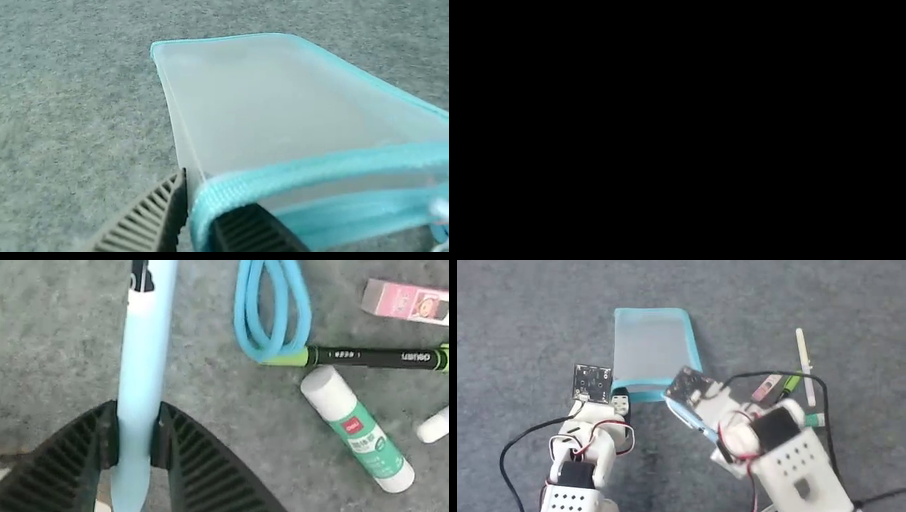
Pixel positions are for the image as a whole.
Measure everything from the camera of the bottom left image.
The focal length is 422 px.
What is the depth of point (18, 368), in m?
0.216
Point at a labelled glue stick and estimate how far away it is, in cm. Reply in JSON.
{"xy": [355, 431], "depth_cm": 22.0}
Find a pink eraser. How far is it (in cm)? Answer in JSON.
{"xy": [410, 302], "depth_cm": 20.5}
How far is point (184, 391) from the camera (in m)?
0.226
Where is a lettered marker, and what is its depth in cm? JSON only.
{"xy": [377, 356], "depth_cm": 21.9}
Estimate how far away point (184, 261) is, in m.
0.205
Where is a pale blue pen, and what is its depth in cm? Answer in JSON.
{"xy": [152, 292], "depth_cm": 11.1}
